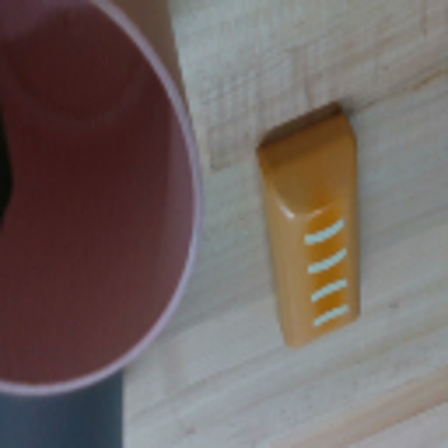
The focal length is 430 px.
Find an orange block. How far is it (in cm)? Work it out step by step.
Pixel: (320, 229)
Edge pixels: (270, 235), (357, 224)
Size in pixels = sqrt((357 - 270)^2 + (235 - 224)^2) = 88 px
Physical size: about 4.3 cm
Depth = focal length * physical size / size in pixels = 430 * 4.3 / 88 = 21.0 cm
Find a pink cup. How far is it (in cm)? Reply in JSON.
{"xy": [89, 194], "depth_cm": 14.5}
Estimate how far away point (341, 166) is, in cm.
20.1
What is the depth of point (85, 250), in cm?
13.2
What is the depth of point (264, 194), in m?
0.209
